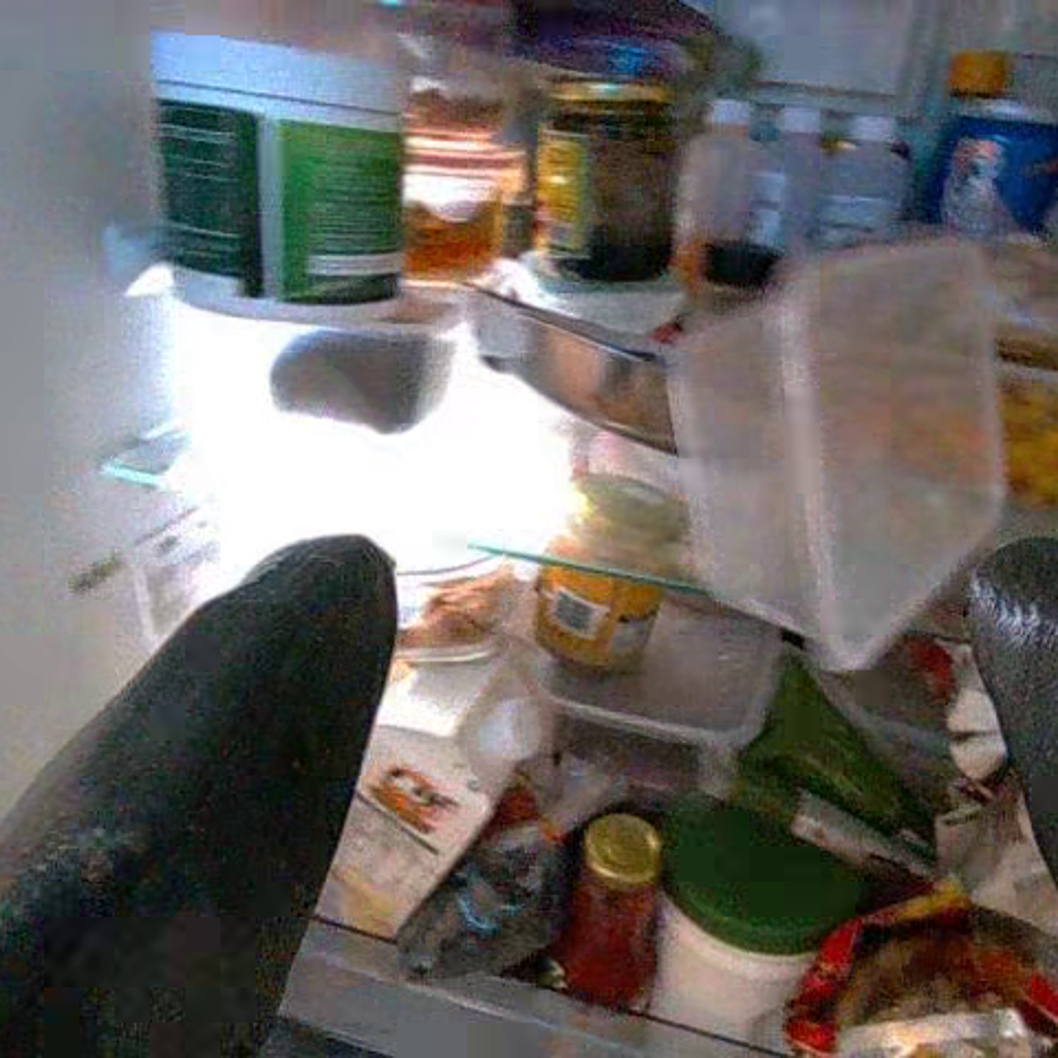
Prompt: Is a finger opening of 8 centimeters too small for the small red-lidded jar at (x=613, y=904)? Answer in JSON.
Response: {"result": false}

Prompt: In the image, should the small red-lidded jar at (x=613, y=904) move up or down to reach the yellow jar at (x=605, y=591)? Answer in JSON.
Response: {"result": "up"}

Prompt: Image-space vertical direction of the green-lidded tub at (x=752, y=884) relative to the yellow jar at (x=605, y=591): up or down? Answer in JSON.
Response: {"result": "down"}

